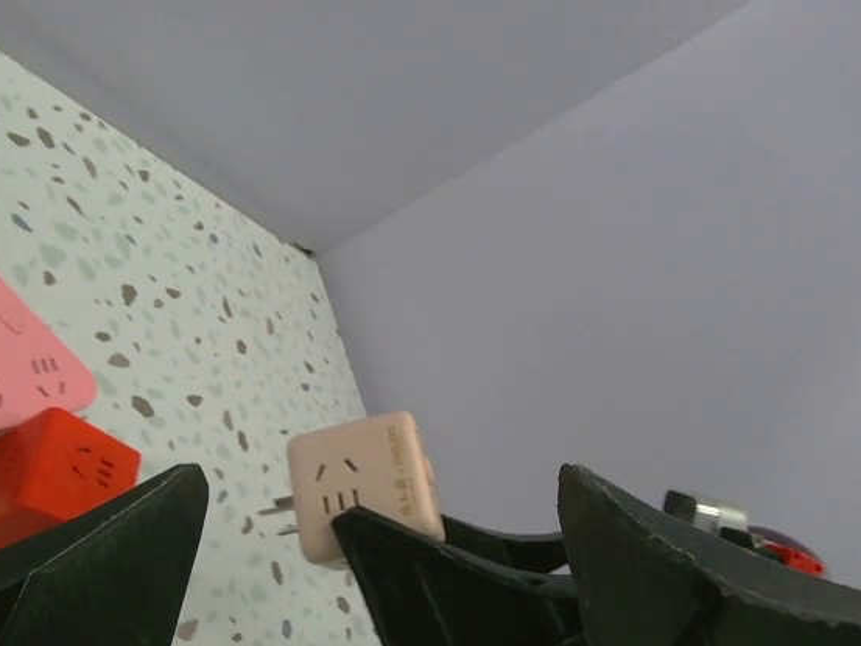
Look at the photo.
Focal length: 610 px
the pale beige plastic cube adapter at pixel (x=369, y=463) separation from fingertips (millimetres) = 111
